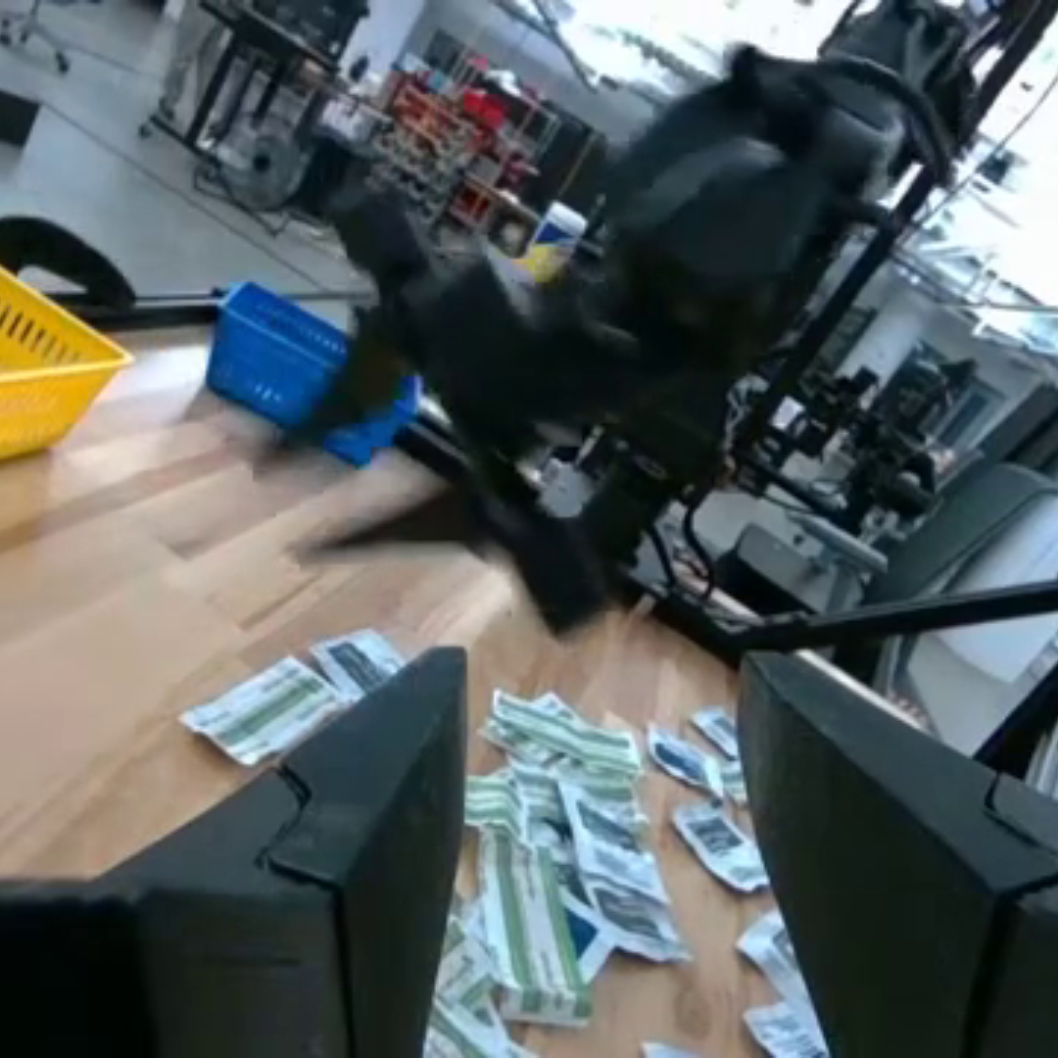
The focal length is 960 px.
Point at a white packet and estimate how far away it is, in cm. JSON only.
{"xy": [724, 847], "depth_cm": 49.7}
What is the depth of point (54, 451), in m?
0.470
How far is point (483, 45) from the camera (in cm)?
398.2
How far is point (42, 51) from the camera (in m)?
4.509
